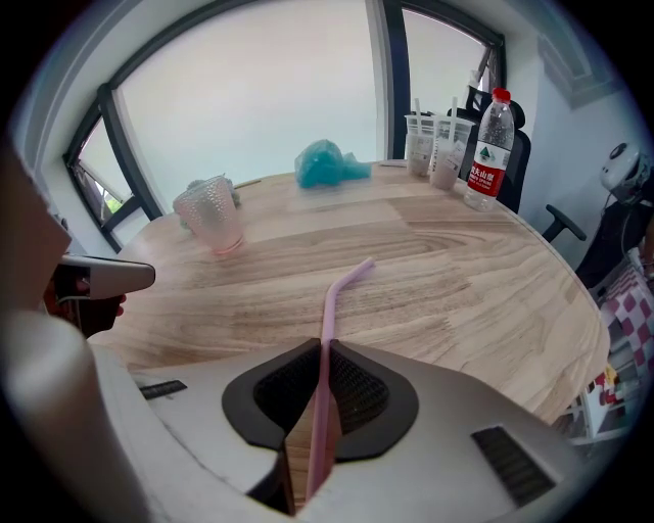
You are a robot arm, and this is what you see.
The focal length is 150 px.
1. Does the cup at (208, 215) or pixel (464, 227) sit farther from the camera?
Farther: pixel (464, 227)
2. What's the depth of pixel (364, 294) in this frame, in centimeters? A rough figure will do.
Roughly 13 cm.
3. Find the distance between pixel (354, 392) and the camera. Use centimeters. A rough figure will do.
Roughly 7 cm from the viewpoint.
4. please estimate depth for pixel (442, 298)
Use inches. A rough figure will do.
Roughly 5 in from the viewpoint.
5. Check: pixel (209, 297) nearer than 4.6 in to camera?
no
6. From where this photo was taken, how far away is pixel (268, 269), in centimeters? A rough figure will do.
The camera is 17 cm from pixel (268, 269).
